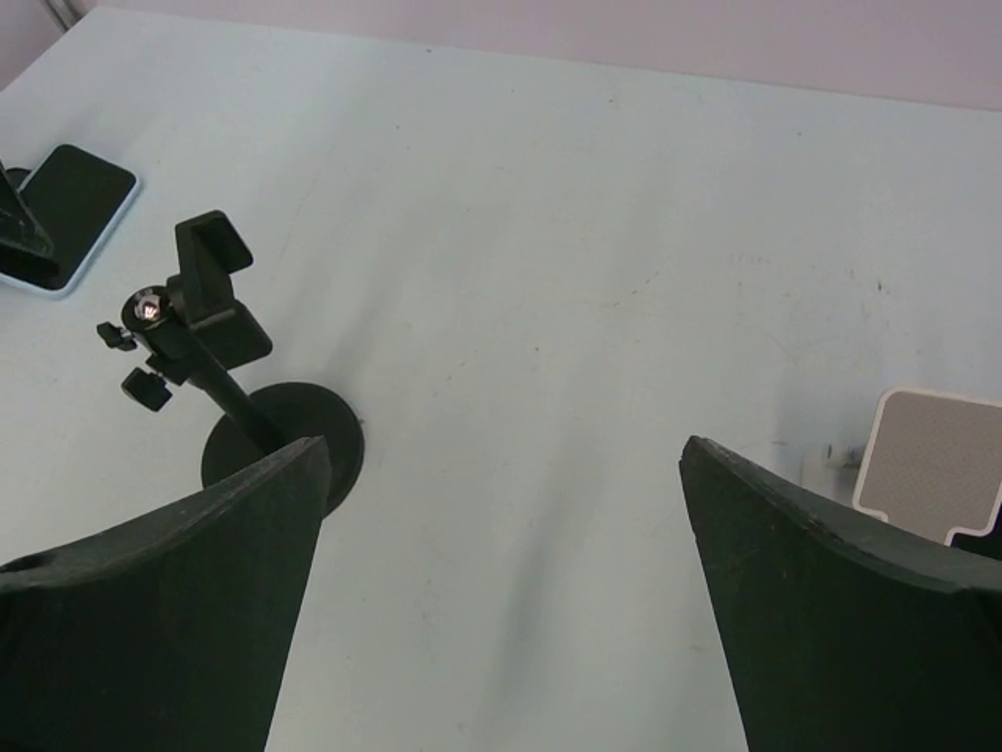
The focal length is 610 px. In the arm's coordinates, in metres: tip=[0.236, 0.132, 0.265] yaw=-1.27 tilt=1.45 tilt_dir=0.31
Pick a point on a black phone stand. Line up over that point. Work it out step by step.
Black phone stand: at (196, 329)
Where the gripper would land: (545, 637)
Offset right in the image ≈ -0.142 m
Offset up in the image ≈ 0.095 m
Image right, in the arm's axes = (cos(yaw), sin(yaw)) = (cos(-1.27), sin(-1.27)) = (0.296, -0.955)
Image up, in the arm's axes = (-sin(yaw), cos(yaw)) = (0.955, 0.296)
Move = offset right × image right + offset up × image up = -0.142 × (0.296, -0.955) + 0.095 × (0.955, 0.296) = (0.049, 0.164) m
New position = tip + move = (0.236, 0.132) + (0.049, 0.164) = (0.285, 0.296) m
Distance to move = √(0.049² + 0.164²) = 0.171 m
Lined up before moving (within 0.02 m)? 0.171 ≥ 0.02, so no
